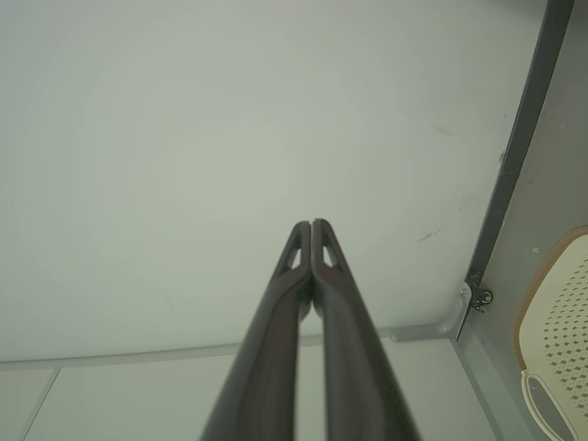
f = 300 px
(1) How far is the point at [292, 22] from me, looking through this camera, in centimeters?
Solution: 44.5 cm
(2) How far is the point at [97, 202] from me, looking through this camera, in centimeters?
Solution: 60.1 cm
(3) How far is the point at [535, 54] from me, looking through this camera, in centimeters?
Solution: 48.7 cm
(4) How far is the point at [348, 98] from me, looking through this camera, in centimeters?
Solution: 51.6 cm
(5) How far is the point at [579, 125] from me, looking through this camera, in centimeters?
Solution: 46.8 cm
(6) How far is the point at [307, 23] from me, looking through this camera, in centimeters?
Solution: 44.8 cm
